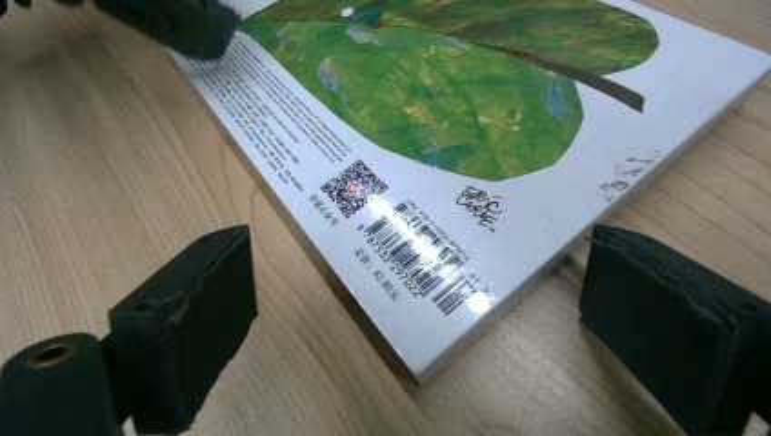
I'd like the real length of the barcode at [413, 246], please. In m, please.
The maximum extent of the barcode at [413, 246] is roughly 0.026 m.
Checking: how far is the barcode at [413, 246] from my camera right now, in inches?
Relative to the camera, the barcode at [413, 246] sits at a depth of 3.5 in.
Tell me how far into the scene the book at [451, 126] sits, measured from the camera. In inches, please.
The estimated depth of the book at [451, 126] from the camera is 4.1 in.
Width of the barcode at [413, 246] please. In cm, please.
A grasp on the barcode at [413, 246] requires a jaw opening of about 1.5 cm.
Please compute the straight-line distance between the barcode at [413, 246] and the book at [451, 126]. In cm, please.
The book at [451, 126] lies at a distance from the barcode at [413, 246] of about 3.5 cm.
